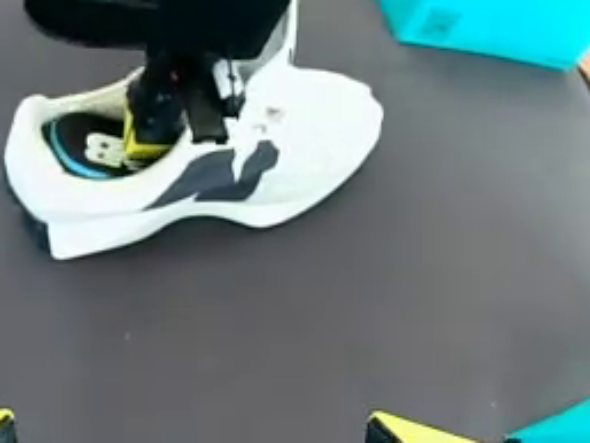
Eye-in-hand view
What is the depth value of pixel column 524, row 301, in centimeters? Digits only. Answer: 42.3
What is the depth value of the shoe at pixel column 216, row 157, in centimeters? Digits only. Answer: 29.7
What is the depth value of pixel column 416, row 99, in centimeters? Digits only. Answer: 47.8
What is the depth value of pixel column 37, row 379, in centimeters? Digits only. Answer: 28.4
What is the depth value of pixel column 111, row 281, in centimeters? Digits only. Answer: 32.6
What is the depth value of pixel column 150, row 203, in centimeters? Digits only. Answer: 28.8
